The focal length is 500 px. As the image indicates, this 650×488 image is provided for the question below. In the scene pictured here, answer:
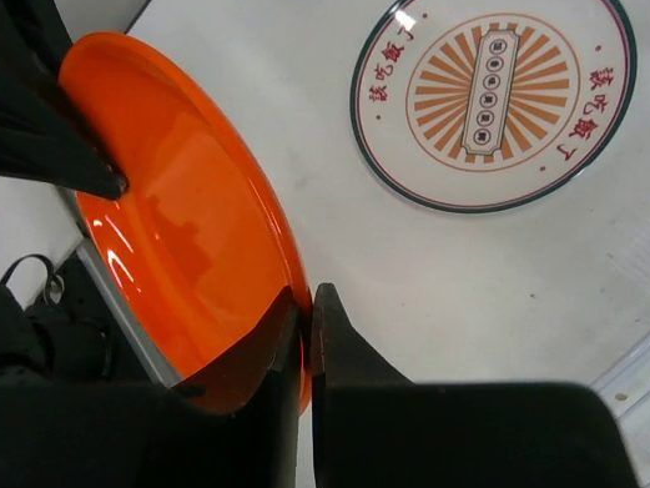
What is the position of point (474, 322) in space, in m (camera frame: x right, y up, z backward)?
(0.094, -0.049, -0.310)

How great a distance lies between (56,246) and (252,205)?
40.4cm

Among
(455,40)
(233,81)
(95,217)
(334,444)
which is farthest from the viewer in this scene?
(233,81)

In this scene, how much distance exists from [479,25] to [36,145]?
0.934 ft

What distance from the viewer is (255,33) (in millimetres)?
427

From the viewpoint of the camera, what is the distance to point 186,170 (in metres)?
0.192

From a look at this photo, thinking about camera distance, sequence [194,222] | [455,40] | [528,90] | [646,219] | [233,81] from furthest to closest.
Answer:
[233,81] → [455,40] → [528,90] → [646,219] → [194,222]

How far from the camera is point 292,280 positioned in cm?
13.1

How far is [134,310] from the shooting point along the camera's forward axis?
9.04 inches

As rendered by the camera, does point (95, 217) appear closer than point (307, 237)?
Yes

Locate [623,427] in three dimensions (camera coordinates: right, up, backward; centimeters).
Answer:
(16.2, -10.0, -26.7)

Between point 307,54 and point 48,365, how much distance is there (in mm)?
315

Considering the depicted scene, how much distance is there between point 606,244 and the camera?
0.283 metres

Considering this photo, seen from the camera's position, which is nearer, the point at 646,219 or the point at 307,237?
the point at 646,219

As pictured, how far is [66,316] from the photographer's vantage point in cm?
47.3

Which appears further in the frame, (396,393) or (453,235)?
(453,235)

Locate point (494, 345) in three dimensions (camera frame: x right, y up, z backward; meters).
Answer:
(0.104, -0.062, -0.303)

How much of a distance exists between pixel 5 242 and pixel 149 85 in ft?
1.534

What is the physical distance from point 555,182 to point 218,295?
0.214 m

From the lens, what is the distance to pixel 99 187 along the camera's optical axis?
0.685ft

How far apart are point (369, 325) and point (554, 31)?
0.746ft

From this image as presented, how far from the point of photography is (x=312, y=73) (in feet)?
1.290

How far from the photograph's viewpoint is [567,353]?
11.20 inches
